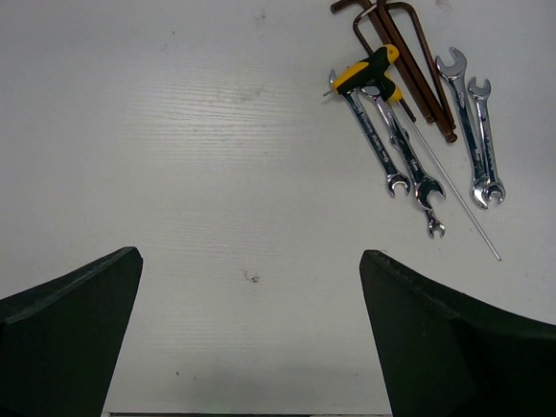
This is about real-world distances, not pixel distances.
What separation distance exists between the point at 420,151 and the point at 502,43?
0.489 feet

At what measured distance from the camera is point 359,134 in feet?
1.283

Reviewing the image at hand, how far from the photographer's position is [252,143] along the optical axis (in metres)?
0.383

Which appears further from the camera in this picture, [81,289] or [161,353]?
[161,353]

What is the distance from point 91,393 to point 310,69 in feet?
1.174

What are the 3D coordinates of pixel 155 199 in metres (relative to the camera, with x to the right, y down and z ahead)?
(-0.123, -0.009, 0.373)

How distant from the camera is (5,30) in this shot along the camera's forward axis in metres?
0.371

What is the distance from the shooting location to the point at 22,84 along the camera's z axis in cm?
37.0

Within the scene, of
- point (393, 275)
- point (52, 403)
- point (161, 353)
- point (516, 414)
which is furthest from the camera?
point (161, 353)

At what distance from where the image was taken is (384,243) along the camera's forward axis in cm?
38.8

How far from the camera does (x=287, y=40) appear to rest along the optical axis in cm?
39.1

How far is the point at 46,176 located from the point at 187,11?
222mm

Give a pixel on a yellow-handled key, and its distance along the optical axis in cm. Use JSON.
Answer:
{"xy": [368, 70], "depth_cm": 37.2}

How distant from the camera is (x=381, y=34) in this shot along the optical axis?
392 mm

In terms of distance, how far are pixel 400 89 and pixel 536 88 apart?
0.153 meters

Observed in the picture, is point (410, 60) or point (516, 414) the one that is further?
point (410, 60)

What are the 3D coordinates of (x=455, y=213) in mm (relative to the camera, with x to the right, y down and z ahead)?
(184, 5, 394)

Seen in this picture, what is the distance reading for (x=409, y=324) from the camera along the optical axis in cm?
10.1
